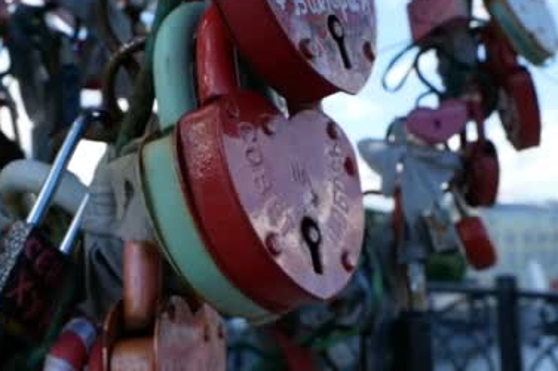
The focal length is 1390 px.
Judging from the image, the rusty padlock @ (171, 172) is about 10.9cm long.
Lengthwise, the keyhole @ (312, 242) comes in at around 2.2cm.
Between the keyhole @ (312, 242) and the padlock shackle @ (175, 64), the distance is 8.9cm.
